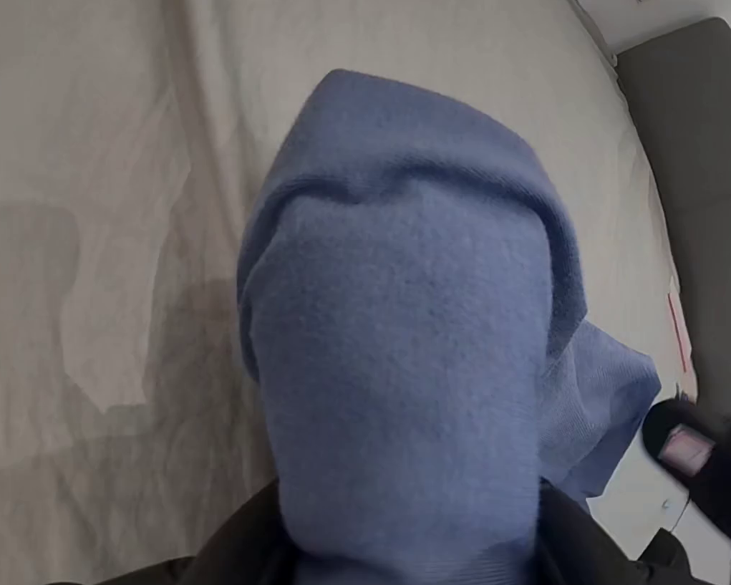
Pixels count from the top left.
Comparing the spot at pixel 663,201 and the spot at pixel 144,443, the smaller distance from the camera belongs to the spot at pixel 144,443.
The spot at pixel 663,201 lies at a distance from the spot at pixel 144,443 of about 133.2cm.
The straight-line distance between the spot at pixel 712,18 and the spot at pixel 446,17 is 157.6cm.
The z-distance from the camera to the spot at pixel 335,18 is 16.5cm.
The spot at pixel 335,18 and the spot at pixel 611,41 are 163.7cm apart.
